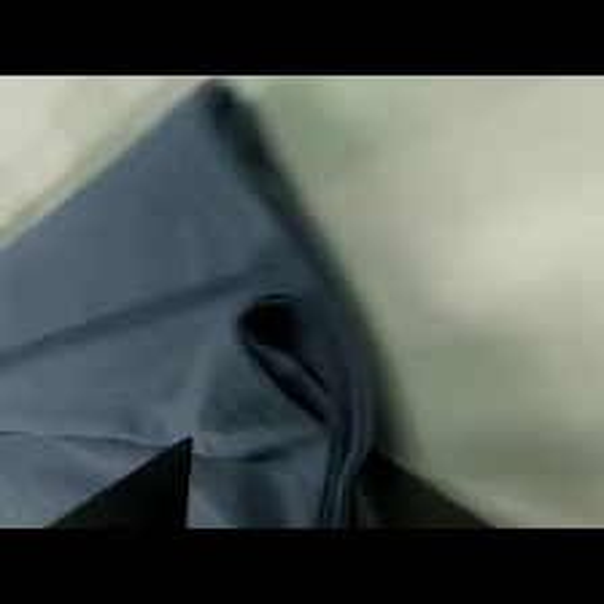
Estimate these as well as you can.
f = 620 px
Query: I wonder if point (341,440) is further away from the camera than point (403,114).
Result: yes
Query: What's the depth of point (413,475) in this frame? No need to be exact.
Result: 16 centimetres
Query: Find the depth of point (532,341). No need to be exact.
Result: 13 centimetres
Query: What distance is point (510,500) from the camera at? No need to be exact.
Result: 16 centimetres
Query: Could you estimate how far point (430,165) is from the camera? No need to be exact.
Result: 13 centimetres
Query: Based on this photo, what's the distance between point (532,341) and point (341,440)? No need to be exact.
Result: 7 centimetres
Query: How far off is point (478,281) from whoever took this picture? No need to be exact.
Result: 13 centimetres
